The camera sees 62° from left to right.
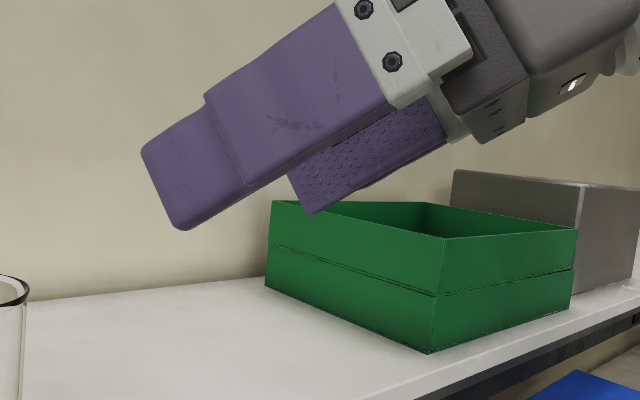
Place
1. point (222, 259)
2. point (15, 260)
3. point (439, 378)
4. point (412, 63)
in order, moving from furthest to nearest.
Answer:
point (222, 259)
point (15, 260)
point (439, 378)
point (412, 63)

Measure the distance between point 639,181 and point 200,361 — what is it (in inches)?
71.59

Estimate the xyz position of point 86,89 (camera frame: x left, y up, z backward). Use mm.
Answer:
(235, 111, -536)

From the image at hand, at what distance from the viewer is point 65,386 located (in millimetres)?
364

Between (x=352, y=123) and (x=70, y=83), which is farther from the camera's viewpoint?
(x=70, y=83)

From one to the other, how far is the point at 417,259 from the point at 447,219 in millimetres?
370

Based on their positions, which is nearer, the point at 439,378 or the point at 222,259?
the point at 439,378

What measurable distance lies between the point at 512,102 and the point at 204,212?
0.312ft

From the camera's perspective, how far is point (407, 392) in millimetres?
435

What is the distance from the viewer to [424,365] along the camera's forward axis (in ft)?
1.541

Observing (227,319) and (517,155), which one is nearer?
(227,319)

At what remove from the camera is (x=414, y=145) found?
0.233 metres

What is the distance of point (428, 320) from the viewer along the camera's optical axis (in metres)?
0.494

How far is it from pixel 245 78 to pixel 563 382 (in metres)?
1.136

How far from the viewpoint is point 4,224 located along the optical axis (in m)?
0.503

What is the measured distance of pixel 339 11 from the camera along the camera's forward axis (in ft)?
0.433

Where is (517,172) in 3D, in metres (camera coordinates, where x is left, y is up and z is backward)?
(-0.442, 0.062, -1.192)

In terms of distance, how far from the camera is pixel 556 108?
4.203ft

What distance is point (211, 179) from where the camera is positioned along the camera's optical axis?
0.150 m

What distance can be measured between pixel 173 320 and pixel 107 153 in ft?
0.623

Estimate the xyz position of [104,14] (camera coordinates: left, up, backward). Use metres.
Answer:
(0.218, 0.187, -0.537)

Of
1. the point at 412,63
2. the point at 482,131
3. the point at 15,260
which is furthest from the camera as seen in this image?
the point at 15,260

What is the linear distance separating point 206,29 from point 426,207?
46.0cm
